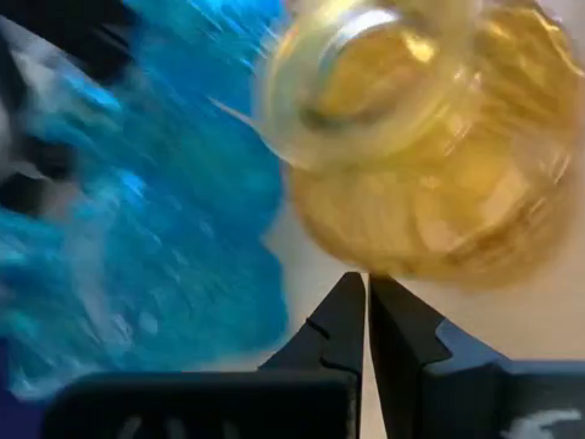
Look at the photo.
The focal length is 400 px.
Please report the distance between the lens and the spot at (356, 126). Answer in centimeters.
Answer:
Approx. 11.0 cm
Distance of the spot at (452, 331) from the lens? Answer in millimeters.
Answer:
Approx. 68 mm
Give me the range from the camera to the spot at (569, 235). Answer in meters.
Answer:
Approx. 0.123 m
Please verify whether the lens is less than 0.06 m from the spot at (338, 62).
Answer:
No
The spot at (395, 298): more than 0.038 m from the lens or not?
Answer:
Yes
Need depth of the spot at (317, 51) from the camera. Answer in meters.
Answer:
Approx. 0.110 m
